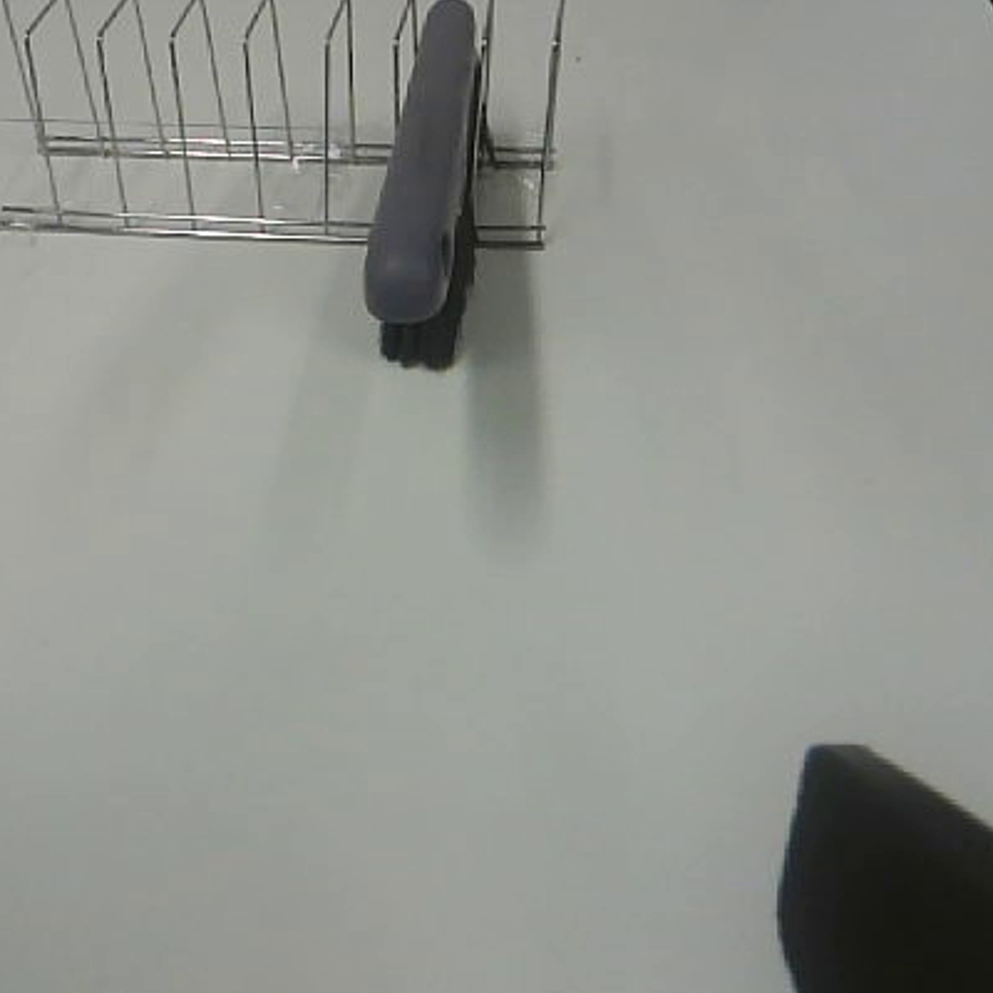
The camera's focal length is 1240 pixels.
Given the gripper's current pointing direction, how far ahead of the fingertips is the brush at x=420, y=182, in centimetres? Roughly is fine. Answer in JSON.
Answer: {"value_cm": 37}
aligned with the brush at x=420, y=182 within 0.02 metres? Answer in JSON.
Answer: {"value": false}
